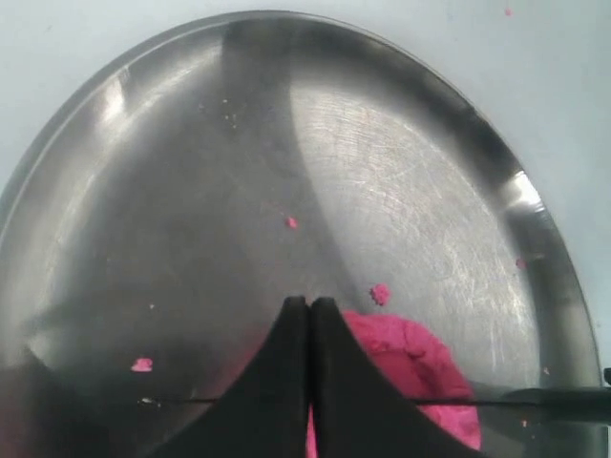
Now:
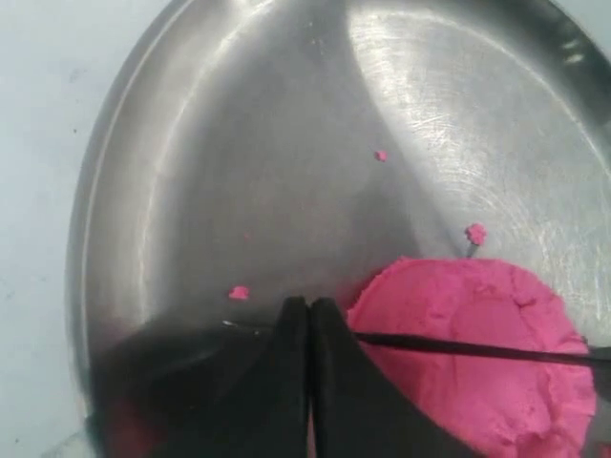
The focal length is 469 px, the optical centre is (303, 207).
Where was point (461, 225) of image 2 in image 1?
[366, 285]
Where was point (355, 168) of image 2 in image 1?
[265, 235]
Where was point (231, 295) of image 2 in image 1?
[134, 367]
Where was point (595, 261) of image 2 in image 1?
[490, 315]
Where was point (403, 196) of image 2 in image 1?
[311, 260]
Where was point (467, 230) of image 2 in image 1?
[371, 290]
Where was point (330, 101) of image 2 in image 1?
[242, 172]
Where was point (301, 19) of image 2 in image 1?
[215, 95]
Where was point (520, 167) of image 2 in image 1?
[421, 229]
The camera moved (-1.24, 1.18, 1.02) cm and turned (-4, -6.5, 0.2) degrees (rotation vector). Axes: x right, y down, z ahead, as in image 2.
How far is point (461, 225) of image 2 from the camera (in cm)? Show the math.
In image 1: (366, 285)
Lens distortion: small
With the camera's turn undone = (366, 285) rotated by (4, 6.5, -0.2) degrees = (421, 253)
Parallax in x = 421 − 461 = -40 px
Pixels from centre = 421 − 303 = 118 px
Depth = (focal length × move right − pixels from centre × move ahead) / parallax = (469 × (-1.24) − 118 × 1.02) / (-40) = (-581.56 − 120.36) / (-40) = -701.92 / (-40) = 17.5 cm
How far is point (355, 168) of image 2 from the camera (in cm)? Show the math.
In image 1: (265, 235)
Lens distortion: small
With the camera's turn undone = (265, 235) rotated by (4, 6.5, -0.2) degrees = (318, 202)
Parallax in x = 318 − 355 = -37 px
Pixels from centre = 318 − 303 = 15 px
Depth = (focal length × move right − pixels from centre × move ahead) / parallax = (469 × (-1.24) − 15 × 1.02) / (-37) = (-581.56 − 15.3) / (-37) = -596.86 / (-37) = 16.1 cm
